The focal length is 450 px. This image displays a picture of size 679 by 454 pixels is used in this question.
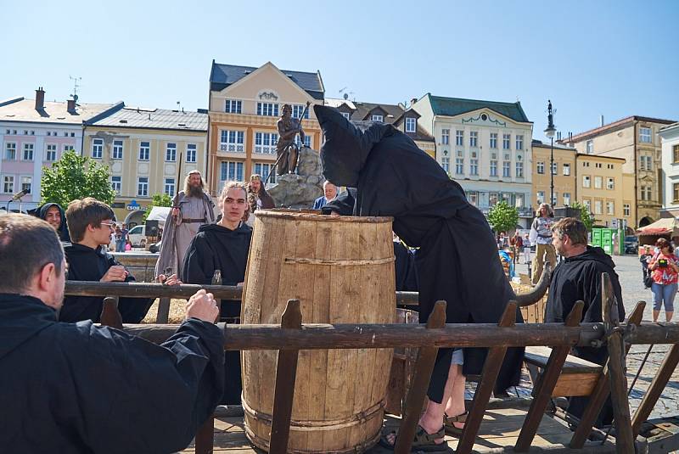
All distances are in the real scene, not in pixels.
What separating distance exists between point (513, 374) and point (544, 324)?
0.67 metres

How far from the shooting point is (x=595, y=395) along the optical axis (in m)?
2.18

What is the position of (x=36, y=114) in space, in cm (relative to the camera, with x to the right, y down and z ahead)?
(-2787, -1037, 4144)

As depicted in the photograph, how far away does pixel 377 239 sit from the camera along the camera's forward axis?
1996mm

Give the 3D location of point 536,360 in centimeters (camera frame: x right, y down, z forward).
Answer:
(103, 70, 236)

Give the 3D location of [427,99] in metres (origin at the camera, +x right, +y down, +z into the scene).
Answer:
(9.30, -13.48, 47.78)

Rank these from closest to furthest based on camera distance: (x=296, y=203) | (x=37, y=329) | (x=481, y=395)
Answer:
(x=37, y=329) < (x=481, y=395) < (x=296, y=203)

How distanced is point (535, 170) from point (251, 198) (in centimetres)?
4961

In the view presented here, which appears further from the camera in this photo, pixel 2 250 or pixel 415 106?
pixel 415 106

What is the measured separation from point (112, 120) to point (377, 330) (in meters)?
46.3

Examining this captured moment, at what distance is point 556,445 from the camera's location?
2.22 metres

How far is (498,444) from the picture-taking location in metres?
2.28

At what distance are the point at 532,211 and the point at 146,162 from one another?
38776 millimetres

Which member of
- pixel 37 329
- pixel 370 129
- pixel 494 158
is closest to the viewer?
pixel 37 329

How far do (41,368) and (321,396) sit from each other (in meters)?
1.12

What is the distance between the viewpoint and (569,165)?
51.1 m

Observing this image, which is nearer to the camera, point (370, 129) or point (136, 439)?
point (136, 439)

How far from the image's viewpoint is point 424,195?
87.0 inches

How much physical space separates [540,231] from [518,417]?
8142 mm

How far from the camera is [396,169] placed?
221 cm

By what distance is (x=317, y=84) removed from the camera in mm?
42656

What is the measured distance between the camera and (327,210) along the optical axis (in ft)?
8.18
